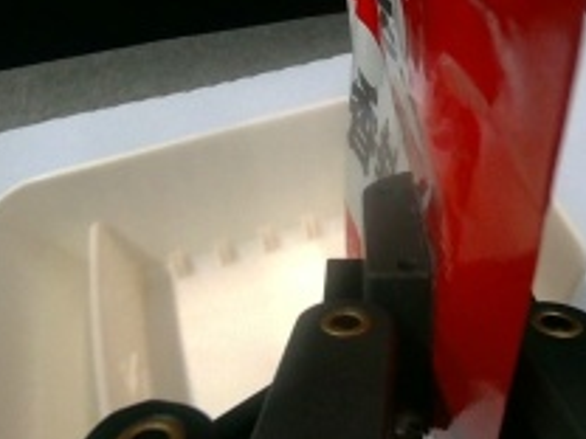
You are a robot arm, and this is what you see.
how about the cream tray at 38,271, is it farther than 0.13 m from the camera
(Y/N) Y
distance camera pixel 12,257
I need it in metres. Approximately 0.287 m
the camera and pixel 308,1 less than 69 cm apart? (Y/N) N
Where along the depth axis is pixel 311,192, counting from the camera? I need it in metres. Approximately 0.336 m
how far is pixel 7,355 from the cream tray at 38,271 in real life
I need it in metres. Approximately 0.055 m
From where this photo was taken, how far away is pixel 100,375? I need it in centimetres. Approximately 25.8 cm
